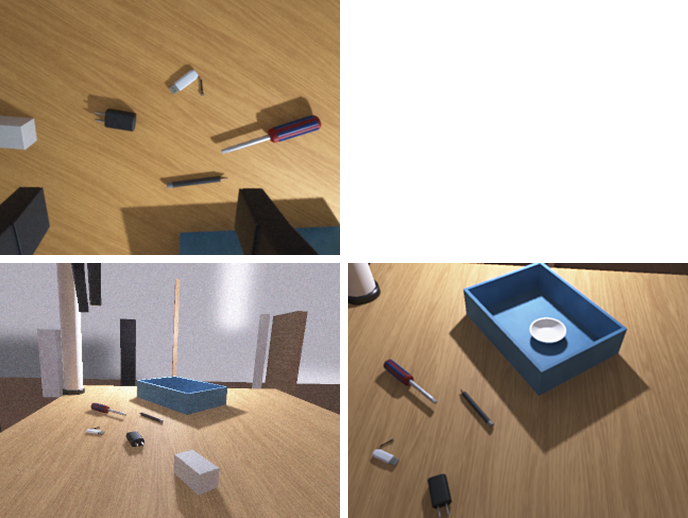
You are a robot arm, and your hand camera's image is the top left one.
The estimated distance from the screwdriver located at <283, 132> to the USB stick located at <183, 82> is 16.8 cm.
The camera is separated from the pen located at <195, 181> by 44.3 cm.
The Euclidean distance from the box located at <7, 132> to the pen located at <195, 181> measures 31.5 cm.
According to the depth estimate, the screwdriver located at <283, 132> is 38.5 cm from the camera.
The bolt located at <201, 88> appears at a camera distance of 38.6 cm.
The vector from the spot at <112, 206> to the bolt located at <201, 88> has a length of 28.0 cm.
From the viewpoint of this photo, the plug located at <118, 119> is 39.6 cm away.
